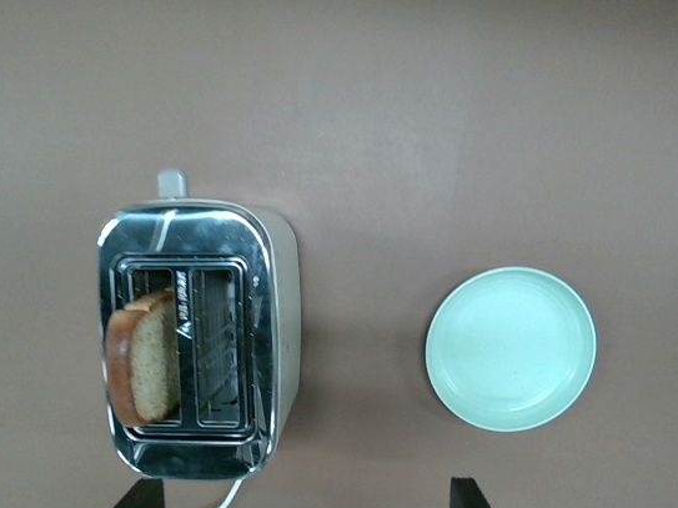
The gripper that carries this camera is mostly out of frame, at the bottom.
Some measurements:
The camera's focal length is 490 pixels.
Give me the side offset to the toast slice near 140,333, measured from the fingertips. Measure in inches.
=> Left: 5.9in.
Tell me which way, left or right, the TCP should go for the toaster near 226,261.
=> Left.
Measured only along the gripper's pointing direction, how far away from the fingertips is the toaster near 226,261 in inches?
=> 9.5in.
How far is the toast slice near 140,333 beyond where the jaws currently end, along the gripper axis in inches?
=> 8.8in.
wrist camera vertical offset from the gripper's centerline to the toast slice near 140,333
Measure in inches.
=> Up: 0.8in.
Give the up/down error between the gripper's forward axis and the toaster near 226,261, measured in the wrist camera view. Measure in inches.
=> Up: 3.0in.
